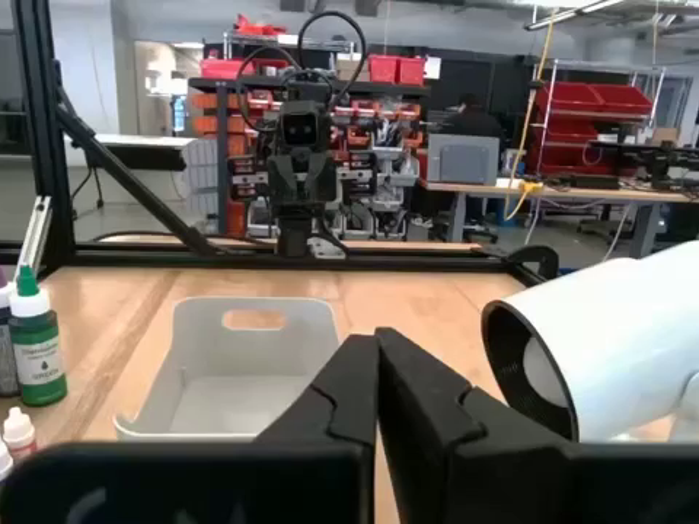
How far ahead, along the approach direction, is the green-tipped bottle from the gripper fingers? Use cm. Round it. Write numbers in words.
Twenty-three centimetres.
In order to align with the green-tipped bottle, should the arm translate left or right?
Left.
